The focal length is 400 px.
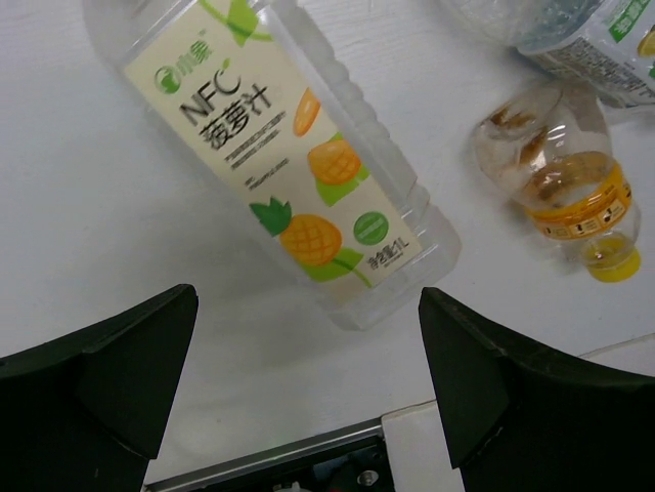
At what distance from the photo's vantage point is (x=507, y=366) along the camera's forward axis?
78 millimetres

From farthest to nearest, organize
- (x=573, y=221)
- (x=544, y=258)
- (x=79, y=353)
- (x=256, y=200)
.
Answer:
(x=544, y=258), (x=573, y=221), (x=256, y=200), (x=79, y=353)

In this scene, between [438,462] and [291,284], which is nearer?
[291,284]

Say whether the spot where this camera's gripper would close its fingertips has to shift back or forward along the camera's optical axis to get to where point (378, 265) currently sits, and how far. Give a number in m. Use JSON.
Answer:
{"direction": "forward", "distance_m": 0.046}

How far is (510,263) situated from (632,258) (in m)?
0.075

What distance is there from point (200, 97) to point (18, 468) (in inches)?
5.00

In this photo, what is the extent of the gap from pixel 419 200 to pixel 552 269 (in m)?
0.186

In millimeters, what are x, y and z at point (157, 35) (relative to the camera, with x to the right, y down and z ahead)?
(-58, -77, 142)

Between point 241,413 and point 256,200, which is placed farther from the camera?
point 241,413

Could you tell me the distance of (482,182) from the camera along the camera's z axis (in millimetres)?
273

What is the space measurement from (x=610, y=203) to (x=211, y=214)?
0.237 m

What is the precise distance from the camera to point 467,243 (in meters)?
0.291

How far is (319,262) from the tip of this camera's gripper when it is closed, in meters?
0.042

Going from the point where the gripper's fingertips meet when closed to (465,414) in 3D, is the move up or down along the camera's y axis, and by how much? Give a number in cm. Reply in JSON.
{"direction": "down", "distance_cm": 2.4}

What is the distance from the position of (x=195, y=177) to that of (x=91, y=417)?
0.176m

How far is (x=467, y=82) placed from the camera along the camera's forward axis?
0.244 m

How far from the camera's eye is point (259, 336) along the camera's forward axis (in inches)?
11.59

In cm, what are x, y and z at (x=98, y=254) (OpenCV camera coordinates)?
(-13.9, 0.3, 25.0)

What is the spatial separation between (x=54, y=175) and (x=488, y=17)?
10.46 inches

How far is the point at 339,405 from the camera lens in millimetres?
335

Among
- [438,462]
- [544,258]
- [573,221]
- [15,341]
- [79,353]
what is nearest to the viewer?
[79,353]

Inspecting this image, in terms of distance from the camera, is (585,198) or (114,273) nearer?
(585,198)

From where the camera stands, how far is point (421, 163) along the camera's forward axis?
260 millimetres

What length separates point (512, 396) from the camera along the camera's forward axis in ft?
0.245

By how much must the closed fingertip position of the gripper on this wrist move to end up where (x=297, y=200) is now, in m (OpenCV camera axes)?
(-0.004, -0.038, 0.026)

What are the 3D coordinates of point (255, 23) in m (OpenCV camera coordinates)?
(-0.023, -0.082, 0.144)

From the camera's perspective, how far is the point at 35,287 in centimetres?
25.2
